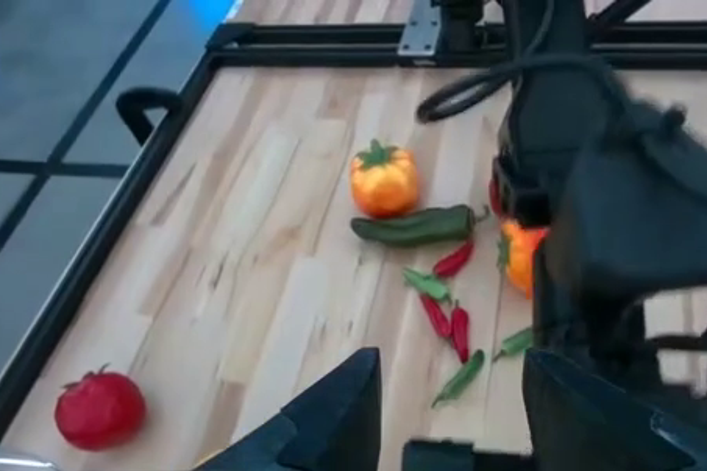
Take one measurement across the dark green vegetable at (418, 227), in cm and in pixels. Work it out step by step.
Actual size ≈ 12.8 cm
Opposite edges: (357, 235), (479, 220)
Size in the image = sqrt((479 - 357)^2 + (235 - 220)^2) = 123 px
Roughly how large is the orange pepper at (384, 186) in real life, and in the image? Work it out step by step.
Actual size ≈ 7.7 cm
Opposite edges: (380, 144), (388, 217)
Size in the image = sqrt((388 - 380)^2 + (217 - 144)^2) = 73 px
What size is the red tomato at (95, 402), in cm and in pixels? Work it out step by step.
Actual size ≈ 6.4 cm
Opposite edges: (82, 377), (116, 444)
Size in the image = sqrt((116 - 82)^2 + (444 - 377)^2) = 75 px
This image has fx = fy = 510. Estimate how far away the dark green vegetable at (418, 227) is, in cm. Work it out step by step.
Depth = focal length * actual size / size in the image = 510 * 12.8 / 123 = 53.1 cm
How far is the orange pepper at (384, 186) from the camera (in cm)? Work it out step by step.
Depth = focal length * actual size / size in the image = 510 * 7.7 / 73 = 53.8 cm
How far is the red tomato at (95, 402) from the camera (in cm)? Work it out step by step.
Depth = focal length * actual size / size in the image = 510 * 6.4 / 75 = 43.5 cm
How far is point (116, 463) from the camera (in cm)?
45.5
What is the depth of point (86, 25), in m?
2.668
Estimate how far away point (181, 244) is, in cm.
58.4
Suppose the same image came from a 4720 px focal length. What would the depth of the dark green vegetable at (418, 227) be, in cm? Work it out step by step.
Depth = focal length * actual size / size in the image = 4720 * 12.8 / 123 = 491.2 cm
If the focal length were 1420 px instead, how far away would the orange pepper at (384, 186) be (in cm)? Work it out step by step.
Depth = focal length * actual size / size in the image = 1420 * 7.7 / 73 = 149.8 cm
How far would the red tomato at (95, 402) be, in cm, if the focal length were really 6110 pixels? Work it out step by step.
Depth = focal length * actual size / size in the image = 6110 * 6.4 / 75 = 521.4 cm
